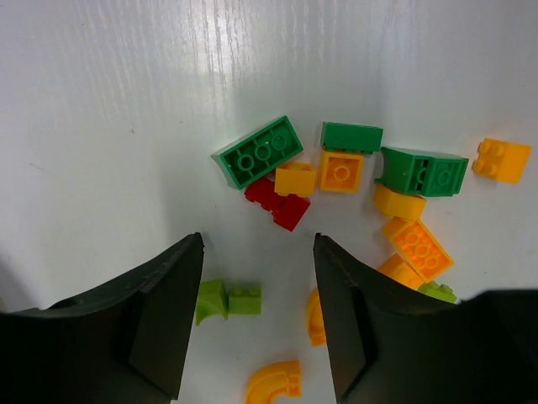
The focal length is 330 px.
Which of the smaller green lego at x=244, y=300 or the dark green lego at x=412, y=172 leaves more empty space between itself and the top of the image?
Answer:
The smaller green lego.
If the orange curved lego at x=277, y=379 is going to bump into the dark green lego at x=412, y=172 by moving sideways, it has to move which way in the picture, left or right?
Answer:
Right.
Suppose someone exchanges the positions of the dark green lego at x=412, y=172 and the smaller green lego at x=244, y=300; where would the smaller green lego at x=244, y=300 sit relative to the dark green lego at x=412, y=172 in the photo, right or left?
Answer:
Right.
